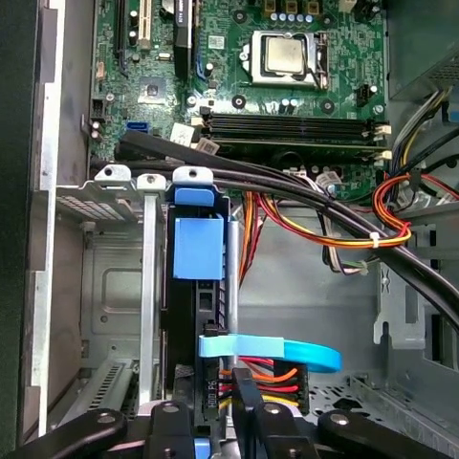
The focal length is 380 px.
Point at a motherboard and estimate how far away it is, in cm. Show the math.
Pixel: (273, 83)
Opposite edges: (92, 99), (383, 99)
Size in the image = 383 - 92 = 291 px
Actual size ≈ 24.4 cm
Distance = focal length × actual size / size in the image = 380 × 24.4 / 291 = 31.9 cm
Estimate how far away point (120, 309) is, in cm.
30.9
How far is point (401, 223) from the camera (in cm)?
25.6
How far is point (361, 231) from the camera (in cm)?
23.6
